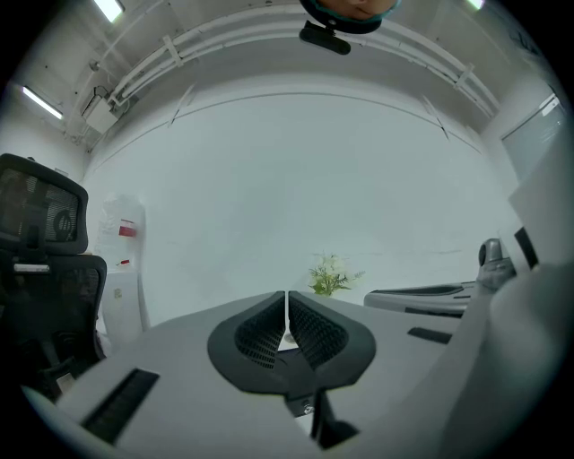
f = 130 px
### In this picture, how far from the camera is the bare white wall at x=288, y=197? Reply in plain English.
The camera is 600mm from the bare white wall at x=288, y=197.

### What's the distance to point x=271, y=228 from the camera position? Reply in plain English.
583mm, roughly.

### Can you tell how far point x=326, y=195 is from the camera? Reply in plain English.
That's 589mm.

